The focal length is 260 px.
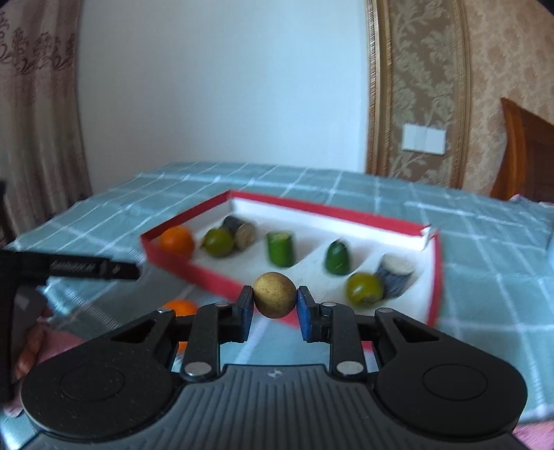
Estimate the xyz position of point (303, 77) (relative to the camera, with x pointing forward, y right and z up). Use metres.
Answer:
(0.771, 0.100, 0.526)

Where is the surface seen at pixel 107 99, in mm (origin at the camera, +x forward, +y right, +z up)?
(833, -714, 564)

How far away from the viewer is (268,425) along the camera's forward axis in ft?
0.128

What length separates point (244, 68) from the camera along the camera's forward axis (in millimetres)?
776

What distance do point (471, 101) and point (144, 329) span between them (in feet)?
3.744

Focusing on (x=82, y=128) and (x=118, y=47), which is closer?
(x=118, y=47)

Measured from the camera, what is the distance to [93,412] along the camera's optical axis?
0.110ft

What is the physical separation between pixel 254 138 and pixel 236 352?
2.706ft

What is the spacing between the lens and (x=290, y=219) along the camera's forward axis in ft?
1.232

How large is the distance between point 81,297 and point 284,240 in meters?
0.239

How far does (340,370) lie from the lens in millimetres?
55

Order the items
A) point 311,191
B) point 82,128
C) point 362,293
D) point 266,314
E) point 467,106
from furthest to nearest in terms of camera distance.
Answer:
point 82,128 > point 467,106 > point 311,191 > point 362,293 > point 266,314

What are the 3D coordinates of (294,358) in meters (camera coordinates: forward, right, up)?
(0.178, 0.015, -0.095)

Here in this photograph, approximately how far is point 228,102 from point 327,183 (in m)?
0.540

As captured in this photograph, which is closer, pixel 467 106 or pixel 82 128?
pixel 467 106

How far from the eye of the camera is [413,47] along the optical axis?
23.83 inches

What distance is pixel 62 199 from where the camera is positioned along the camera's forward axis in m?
0.861

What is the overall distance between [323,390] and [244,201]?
1.227ft

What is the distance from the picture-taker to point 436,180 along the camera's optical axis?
0.801 meters

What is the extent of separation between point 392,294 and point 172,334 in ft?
0.674

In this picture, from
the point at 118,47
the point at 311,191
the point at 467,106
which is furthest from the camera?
the point at 118,47

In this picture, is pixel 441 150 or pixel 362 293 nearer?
pixel 362 293

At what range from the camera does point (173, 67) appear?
78.5 centimetres
